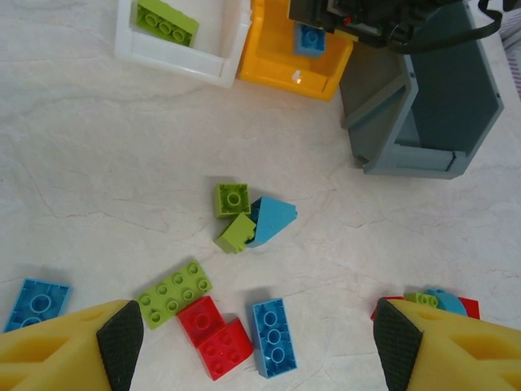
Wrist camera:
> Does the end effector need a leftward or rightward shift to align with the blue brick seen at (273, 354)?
right
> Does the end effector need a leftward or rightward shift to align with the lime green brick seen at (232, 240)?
left
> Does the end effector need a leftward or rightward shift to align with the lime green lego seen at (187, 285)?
left
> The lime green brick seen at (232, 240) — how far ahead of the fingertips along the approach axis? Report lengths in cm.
18 centimetres
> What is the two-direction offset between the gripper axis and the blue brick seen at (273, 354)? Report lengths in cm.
right 2 centimetres and down 19 centimetres
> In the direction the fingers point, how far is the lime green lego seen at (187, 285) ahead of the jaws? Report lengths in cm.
16 centimetres
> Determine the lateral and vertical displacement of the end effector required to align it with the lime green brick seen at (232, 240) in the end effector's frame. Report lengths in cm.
left 2 centimetres and down 9 centimetres
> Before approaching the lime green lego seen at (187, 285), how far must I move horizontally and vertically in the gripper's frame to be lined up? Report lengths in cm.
left 6 centimetres and down 13 centimetres
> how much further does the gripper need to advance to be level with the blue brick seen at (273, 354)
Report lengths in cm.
13 centimetres
